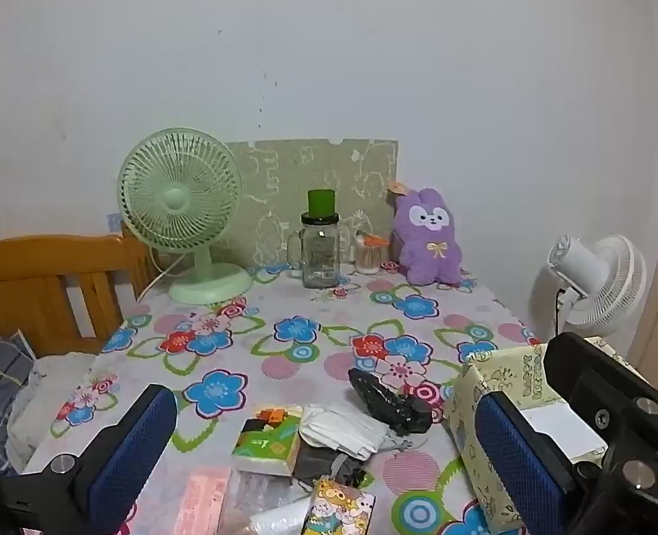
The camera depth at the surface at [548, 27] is 0.669 metres.
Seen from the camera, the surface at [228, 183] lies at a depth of 0.561 metres.
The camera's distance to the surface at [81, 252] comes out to 0.727 metres.
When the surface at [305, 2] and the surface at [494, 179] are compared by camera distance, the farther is the surface at [494, 179].
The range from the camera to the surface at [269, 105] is 0.707 metres.
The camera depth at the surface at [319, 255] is 0.687 metres.
